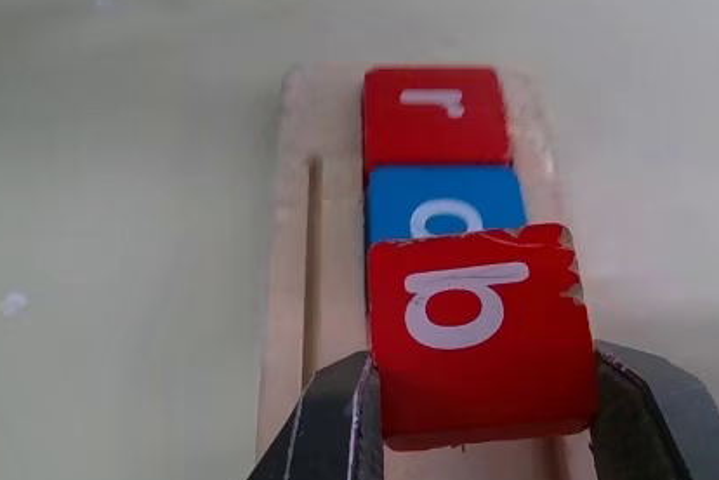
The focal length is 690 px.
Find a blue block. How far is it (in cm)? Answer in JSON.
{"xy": [410, 200], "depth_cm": 14.0}
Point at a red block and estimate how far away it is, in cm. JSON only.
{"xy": [480, 326], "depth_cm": 9.7}
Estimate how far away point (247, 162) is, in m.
0.158
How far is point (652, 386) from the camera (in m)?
0.079
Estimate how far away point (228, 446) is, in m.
0.122
